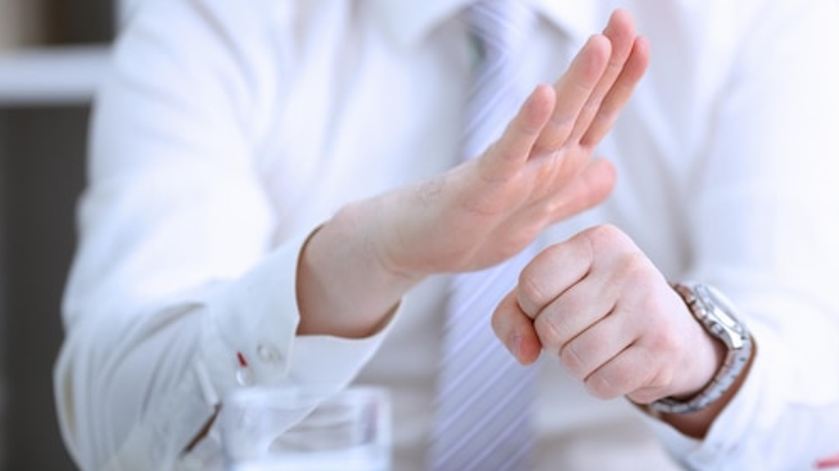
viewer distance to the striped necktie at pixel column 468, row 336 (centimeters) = 131
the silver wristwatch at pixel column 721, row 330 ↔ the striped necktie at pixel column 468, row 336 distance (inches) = 10
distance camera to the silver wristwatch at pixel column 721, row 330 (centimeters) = 108
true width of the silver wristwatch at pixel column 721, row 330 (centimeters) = 4
